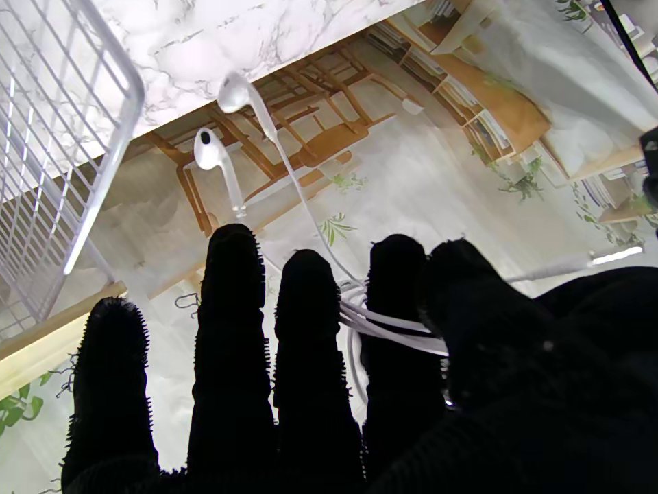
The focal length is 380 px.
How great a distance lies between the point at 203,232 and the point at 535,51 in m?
1.070

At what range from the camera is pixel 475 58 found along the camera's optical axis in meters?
1.106

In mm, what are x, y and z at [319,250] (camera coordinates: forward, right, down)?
(711, -19, 7)

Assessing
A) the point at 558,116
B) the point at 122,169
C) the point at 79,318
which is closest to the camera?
the point at 79,318

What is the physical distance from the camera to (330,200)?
2.462 feet

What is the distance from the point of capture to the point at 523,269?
841mm

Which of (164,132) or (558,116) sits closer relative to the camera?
(164,132)

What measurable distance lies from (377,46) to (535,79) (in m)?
0.484

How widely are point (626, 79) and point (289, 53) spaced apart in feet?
3.633

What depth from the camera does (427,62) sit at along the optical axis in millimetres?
994

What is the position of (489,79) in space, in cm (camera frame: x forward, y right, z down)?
(103.0, 43.3, -45.1)

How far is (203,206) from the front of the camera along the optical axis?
27.17 inches

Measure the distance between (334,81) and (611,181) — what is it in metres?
0.830

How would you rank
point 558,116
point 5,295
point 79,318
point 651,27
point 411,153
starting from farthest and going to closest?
1. point 651,27
2. point 558,116
3. point 411,153
4. point 5,295
5. point 79,318

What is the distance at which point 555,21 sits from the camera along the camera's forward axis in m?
1.121

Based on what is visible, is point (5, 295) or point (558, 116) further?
point (558, 116)

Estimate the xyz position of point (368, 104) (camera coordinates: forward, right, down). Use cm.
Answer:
(86.7, 8.9, -32.6)

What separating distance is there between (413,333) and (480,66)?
1193 millimetres

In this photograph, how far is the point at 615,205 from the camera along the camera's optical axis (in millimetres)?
1055

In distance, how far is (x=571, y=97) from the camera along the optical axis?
43.05 inches

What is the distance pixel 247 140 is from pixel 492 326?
2.470 feet

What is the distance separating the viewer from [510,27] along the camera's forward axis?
1.115 m

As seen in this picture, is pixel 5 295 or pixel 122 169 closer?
pixel 5 295
